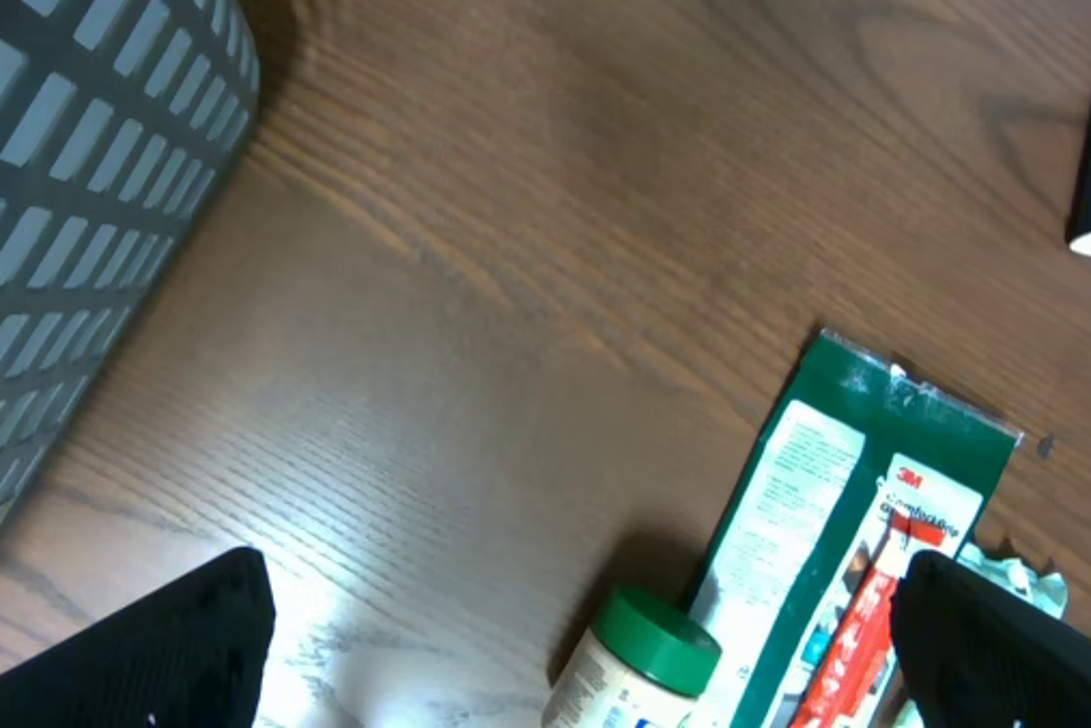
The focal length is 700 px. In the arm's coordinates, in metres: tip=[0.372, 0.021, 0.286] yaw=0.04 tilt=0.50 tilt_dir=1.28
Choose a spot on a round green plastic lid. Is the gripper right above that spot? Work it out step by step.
Round green plastic lid: pixel (646, 632)
Where the gripper would land: (481, 408)
Offset right in the image ≈ 0.079 m
Offset up in the image ≈ -0.105 m
Image right, in the arm's axes = (cos(yaw), sin(yaw)) = (cos(0.04), sin(0.04)) = (0.999, 0.040)
Image up, in the arm's axes = (-sin(yaw), cos(yaw)) = (-0.040, 0.999)
Move = offset right × image right + offset up × image up = 0.079 × (0.999, 0.040) + (-0.105) × (-0.040, 0.999) = (0.083, -0.102) m
Target = tip + move = (0.372, 0.021) + (0.083, -0.102) = (0.455, -0.081) m
Distance to move = √(0.083² + (-0.102)²) = 0.132 m
Lined up (within 0.02 m)? 0.132 ≥ 0.02, so no
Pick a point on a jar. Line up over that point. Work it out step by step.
Jar: pixel (638, 675)
Where the gripper would land: (481, 408)
Offset right in the image ≈ 0.074 m
Offset up in the image ≈ -0.125 m
Image right, in the arm's axes = (cos(yaw), sin(yaw)) = (cos(0.04), sin(0.04)) = (0.999, 0.040)
Image up, in the arm's axes = (-sin(yaw), cos(yaw)) = (-0.040, 0.999)
Move = offset right × image right + offset up × image up = 0.074 × (0.999, 0.040) + (-0.125) × (-0.040, 0.999) = (0.079, -0.122) m
Target = tip + move = (0.372, 0.021) + (0.079, -0.122) = (0.451, -0.101) m
Distance to move = √(0.079² + (-0.122)²) = 0.145 m
Lined up to begin with (within 0.02 m)? 0.145 ≥ 0.02, so no
